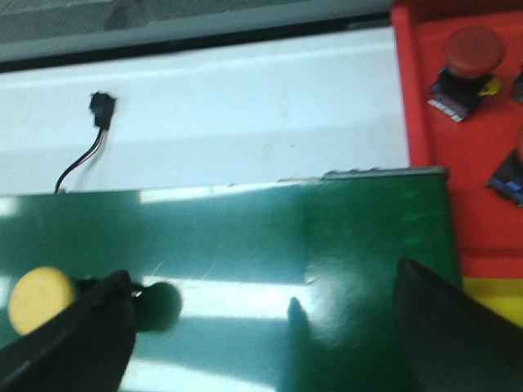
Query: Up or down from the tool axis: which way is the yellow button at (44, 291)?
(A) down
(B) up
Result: (A) down
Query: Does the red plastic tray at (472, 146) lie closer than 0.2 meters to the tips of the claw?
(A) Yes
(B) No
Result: (B) No
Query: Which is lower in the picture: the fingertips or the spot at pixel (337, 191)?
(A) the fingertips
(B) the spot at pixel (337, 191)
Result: (A) the fingertips
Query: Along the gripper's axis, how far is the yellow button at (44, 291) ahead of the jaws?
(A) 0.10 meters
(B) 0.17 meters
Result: (A) 0.10 meters
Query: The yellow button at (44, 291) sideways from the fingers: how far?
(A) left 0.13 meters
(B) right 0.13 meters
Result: (A) left 0.13 meters
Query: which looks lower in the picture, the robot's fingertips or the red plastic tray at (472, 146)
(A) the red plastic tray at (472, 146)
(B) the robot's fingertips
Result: (B) the robot's fingertips
